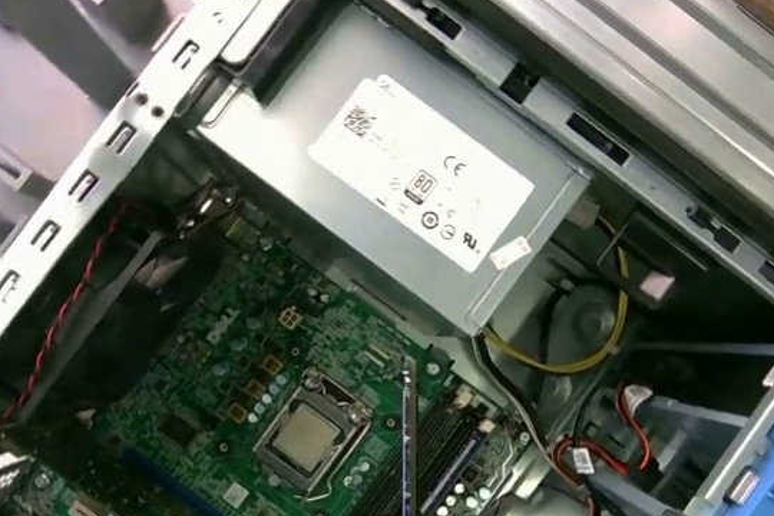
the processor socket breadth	4.9 centimetres
